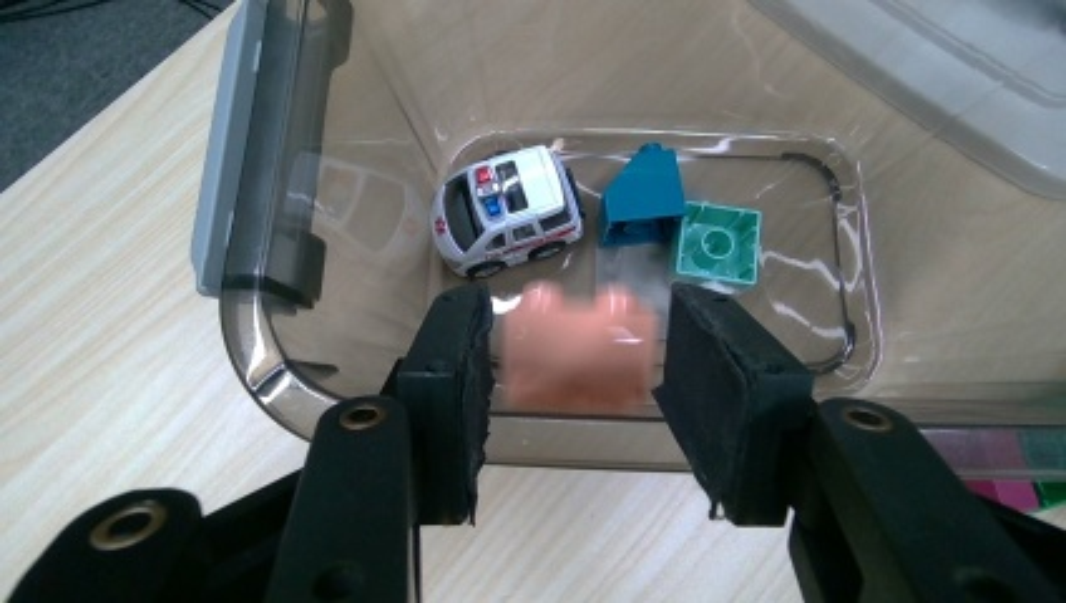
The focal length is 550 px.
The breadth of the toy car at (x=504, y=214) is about 6 centimeters.
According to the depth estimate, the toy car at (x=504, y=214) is 21 centimeters from the camera.
